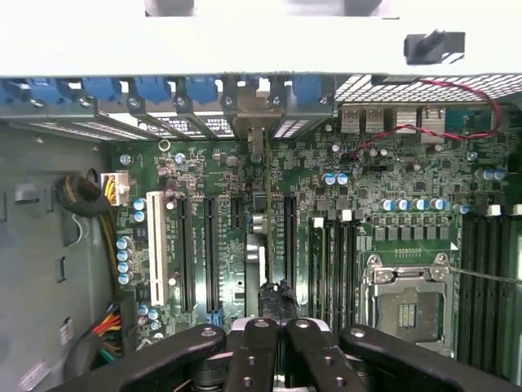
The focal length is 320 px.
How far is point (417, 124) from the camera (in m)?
0.22
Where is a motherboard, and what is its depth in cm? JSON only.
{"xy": [360, 230], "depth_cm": 25.4}
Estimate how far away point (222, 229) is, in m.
0.25
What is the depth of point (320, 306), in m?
0.26
